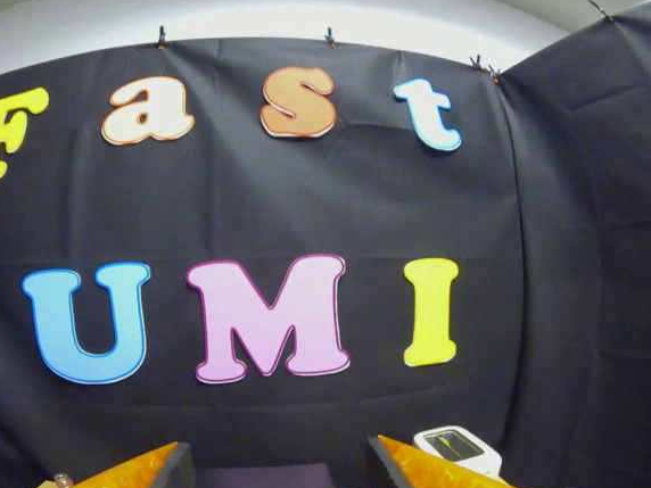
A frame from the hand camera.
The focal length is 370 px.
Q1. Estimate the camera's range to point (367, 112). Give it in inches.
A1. It's 40.2 in away.

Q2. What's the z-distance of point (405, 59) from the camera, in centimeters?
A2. Maybe 111.7 cm.

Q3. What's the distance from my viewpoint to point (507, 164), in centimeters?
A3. Close to 111.5 cm.

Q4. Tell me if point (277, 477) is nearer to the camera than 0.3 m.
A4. No.

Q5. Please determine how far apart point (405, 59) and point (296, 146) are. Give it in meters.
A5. I'd say 0.593 m.

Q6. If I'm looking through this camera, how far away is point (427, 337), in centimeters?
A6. Point (427, 337) sits about 91.8 cm away.

